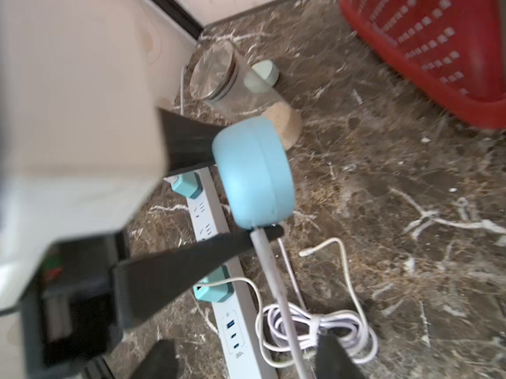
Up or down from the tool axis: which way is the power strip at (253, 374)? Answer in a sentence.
In the gripper's frame, the vertical direction toward the power strip at (253, 374) is down.
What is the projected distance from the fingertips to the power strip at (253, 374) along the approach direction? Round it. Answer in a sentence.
Counting only the direction the gripper points, the power strip at (253, 374) is ahead of the jaw tips by 5 inches.
